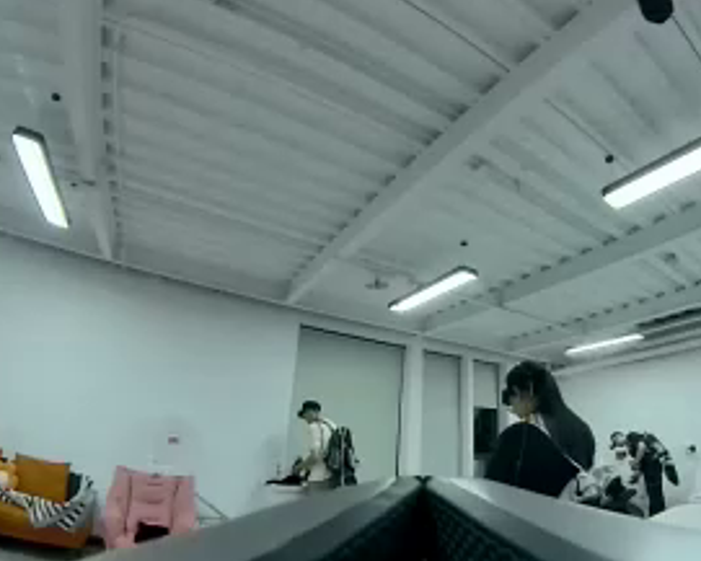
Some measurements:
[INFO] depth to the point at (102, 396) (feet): 12
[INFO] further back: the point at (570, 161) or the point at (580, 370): point at (580, 370)
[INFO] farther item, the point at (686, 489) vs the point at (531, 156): point at (686, 489)
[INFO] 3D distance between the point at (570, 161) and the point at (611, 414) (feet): 16
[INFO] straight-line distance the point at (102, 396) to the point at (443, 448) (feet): 14
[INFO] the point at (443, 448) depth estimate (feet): 16
